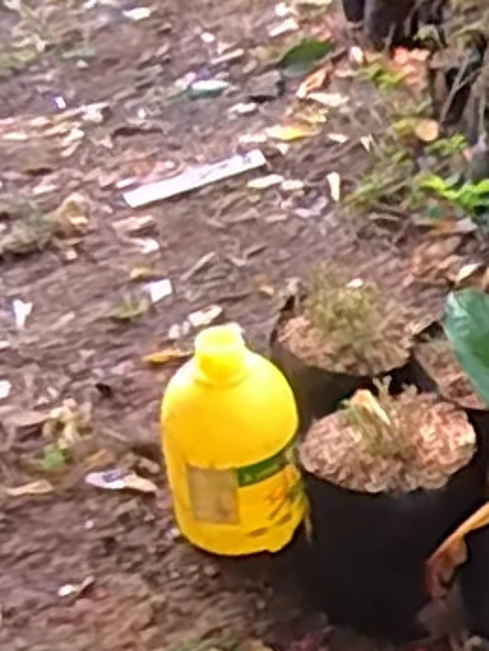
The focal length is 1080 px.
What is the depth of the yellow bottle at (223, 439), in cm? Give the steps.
Edge pixels: (220, 325), (240, 555)
Physical span ≈ 22.0 cm
Span in pixels = sqrt((240 - 220)^2 + (555 - 325)^2) = 231 px
Distance from the camera = focal length * physical span / span in pixels = 1080 * 22.0 / 231 = 102.9 cm
